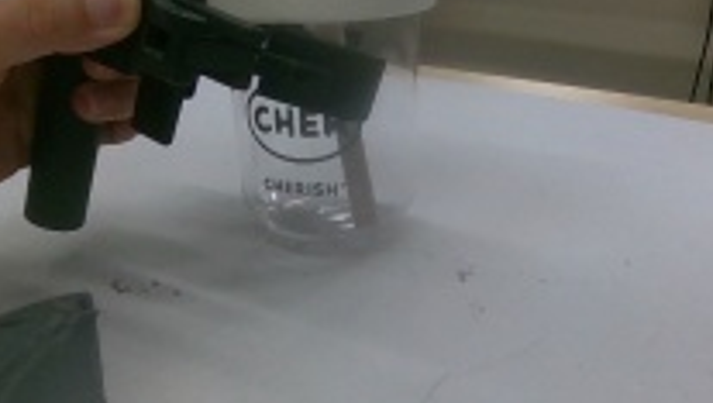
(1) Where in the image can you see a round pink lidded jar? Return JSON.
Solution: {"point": null}
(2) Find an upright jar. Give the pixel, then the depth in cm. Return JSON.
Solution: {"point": [301, 170], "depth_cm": 28.5}
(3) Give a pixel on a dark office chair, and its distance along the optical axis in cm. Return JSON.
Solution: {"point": null, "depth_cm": null}
